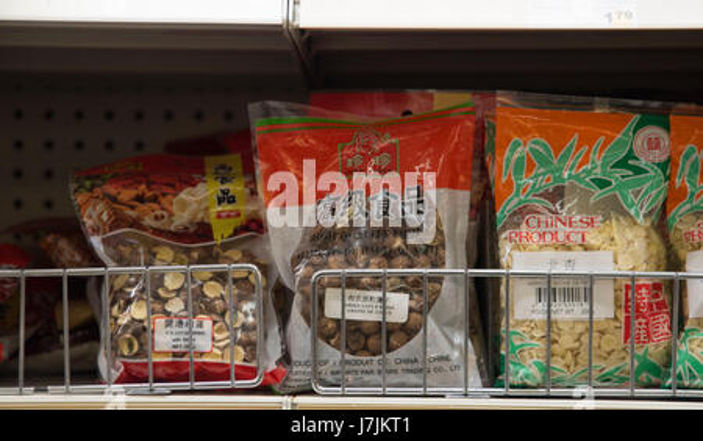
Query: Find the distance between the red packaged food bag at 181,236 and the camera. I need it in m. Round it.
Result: 0.77 meters
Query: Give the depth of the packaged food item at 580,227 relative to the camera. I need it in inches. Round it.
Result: 28 inches
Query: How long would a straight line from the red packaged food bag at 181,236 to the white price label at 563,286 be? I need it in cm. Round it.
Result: 30 centimeters
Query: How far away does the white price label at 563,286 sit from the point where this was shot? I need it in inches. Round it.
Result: 28 inches
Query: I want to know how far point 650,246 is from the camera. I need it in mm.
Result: 719 millimeters
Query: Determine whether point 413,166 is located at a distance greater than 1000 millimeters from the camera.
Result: no
